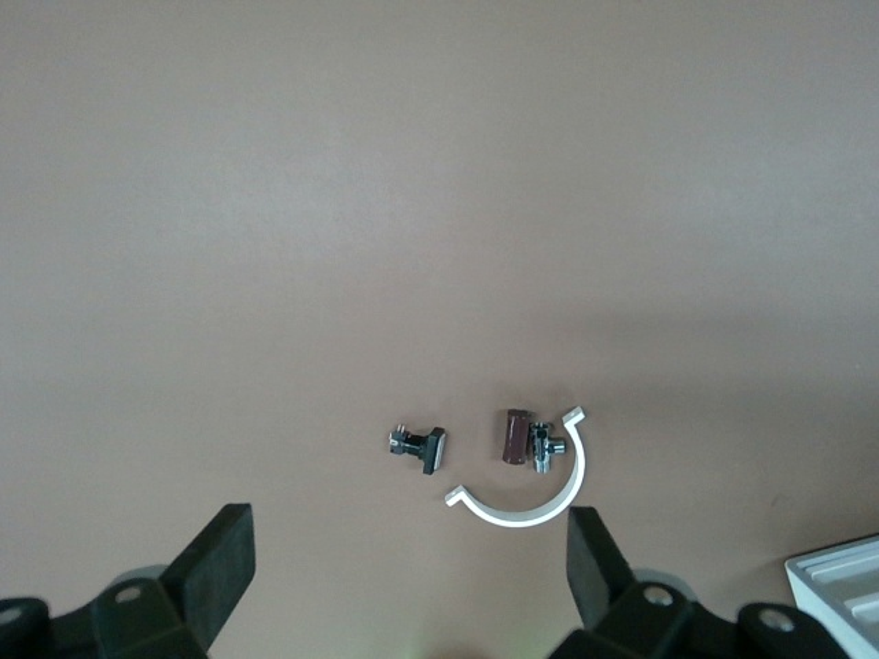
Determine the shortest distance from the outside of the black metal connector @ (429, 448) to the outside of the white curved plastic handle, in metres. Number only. 0.037
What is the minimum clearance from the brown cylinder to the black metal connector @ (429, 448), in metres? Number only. 0.069
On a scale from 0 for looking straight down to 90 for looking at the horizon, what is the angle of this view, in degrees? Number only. 9
